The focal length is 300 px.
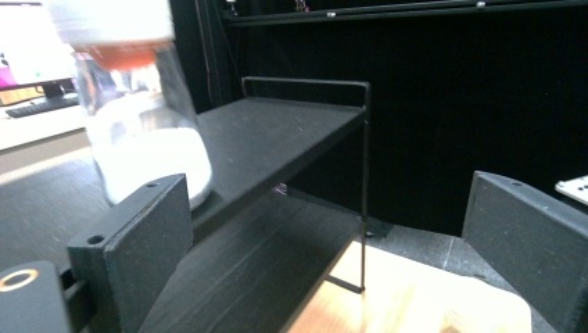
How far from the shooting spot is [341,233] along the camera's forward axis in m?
0.397

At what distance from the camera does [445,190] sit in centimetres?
112.6

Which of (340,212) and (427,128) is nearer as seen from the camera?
(340,212)

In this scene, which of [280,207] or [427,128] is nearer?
[280,207]

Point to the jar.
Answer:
(135,118)

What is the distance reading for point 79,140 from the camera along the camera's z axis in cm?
127.7

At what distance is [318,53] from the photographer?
3.901ft

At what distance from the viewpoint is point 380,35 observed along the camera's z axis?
1.036 meters

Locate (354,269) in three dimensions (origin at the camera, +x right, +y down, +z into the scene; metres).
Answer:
(0.106, 0.183, 0.535)

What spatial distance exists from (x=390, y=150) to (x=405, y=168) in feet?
0.301

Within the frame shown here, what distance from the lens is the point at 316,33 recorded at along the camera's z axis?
1154 mm

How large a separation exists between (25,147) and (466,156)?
5.374ft

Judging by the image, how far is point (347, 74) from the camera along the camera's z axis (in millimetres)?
1162

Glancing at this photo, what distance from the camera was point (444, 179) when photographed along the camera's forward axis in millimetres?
1114

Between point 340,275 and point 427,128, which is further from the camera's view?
point 427,128

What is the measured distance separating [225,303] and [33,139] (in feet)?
4.205

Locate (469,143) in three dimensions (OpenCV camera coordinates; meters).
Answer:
(0.596, -0.080, 1.022)

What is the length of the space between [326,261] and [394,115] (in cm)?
89.5
